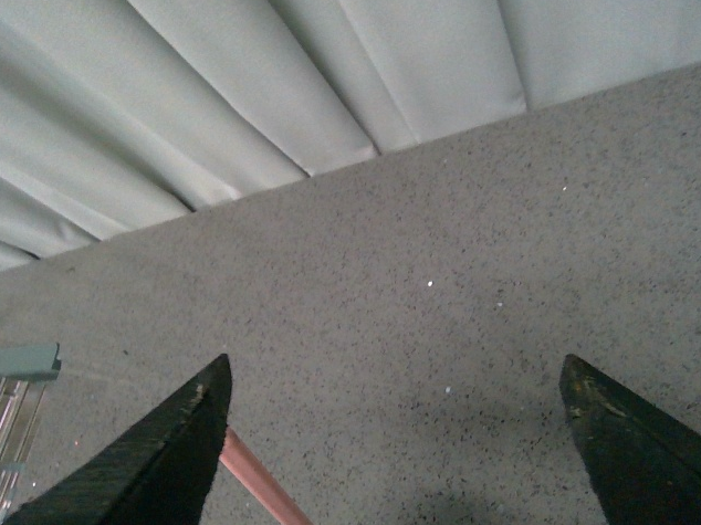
Please report the distance between the lens and pixel (599, 439).
85 mm, roughly.

Distance of pixel (419, 51) from the lens?
Pixel (419, 51) sits about 322 mm away.

Compute the depth of pixel (111, 328) in camera coordinates.
That's 545 mm.

What's the range from the camera to pixel (472, 449)?
It's about 281 mm away.

